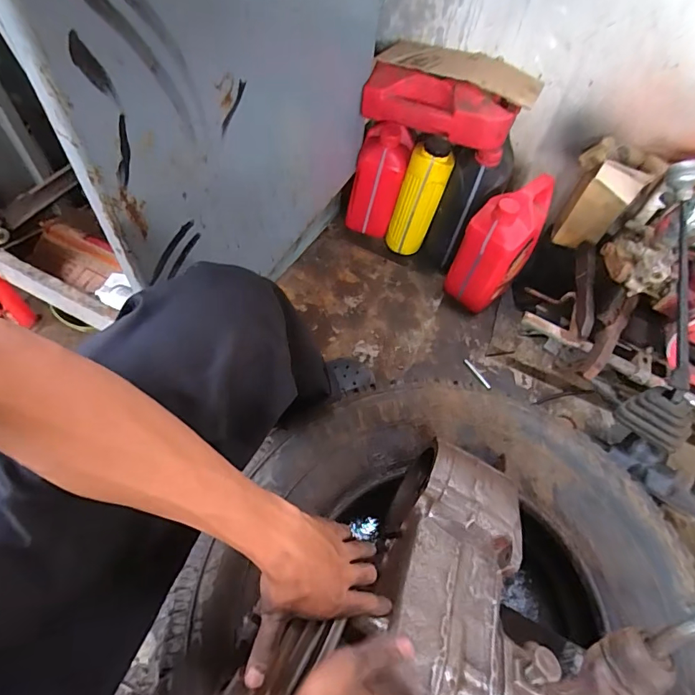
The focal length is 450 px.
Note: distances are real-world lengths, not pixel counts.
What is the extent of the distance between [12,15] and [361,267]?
834 millimetres

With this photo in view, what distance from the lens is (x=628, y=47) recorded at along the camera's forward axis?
792mm

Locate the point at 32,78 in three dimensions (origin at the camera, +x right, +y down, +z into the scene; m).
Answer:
(-0.247, -0.211, 0.352)

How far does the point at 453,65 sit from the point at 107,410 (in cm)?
91.2

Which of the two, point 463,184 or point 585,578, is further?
point 463,184

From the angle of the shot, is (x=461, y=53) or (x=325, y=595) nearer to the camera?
(x=325, y=595)

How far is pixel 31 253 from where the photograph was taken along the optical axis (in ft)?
2.643

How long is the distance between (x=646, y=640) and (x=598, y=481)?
9.08 inches

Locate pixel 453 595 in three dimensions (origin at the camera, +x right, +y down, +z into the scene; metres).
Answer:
(0.112, 0.263, 0.487)

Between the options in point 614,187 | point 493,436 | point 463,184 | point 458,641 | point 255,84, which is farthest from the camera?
point 463,184

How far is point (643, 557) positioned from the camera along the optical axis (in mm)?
593

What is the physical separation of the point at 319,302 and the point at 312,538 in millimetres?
715

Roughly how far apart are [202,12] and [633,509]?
0.845m

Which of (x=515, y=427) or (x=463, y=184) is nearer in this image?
(x=515, y=427)

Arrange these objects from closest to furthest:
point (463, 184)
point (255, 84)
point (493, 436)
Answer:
1. point (255, 84)
2. point (493, 436)
3. point (463, 184)

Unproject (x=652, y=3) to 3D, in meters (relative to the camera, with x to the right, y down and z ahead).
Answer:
(0.505, -0.569, 0.742)

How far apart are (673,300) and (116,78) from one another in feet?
2.912

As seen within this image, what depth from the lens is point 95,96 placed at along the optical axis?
381 mm

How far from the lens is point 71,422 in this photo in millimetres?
277

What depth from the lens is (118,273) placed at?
2.550 feet

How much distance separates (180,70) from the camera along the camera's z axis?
44.2 centimetres

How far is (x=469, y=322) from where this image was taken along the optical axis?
3.435 feet

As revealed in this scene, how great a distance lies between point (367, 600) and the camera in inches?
16.84
